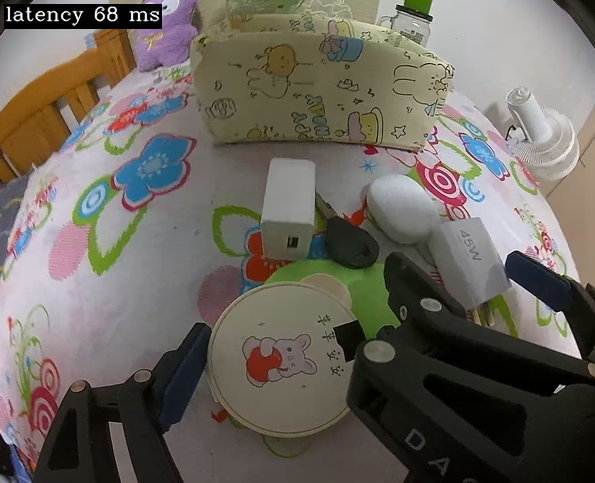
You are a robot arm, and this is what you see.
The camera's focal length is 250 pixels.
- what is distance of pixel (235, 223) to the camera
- 0.16 metres
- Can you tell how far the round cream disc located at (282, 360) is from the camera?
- 0.10 metres
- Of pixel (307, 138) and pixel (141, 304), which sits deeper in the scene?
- pixel (307, 138)
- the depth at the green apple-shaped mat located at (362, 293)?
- 0.13 metres
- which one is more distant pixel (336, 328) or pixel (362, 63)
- pixel (362, 63)
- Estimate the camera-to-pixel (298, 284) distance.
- 0.12 metres
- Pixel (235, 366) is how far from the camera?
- 0.10 metres
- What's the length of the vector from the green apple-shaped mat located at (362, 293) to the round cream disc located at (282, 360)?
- 0.06 metres
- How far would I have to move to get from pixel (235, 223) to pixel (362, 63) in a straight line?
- 0.14 metres
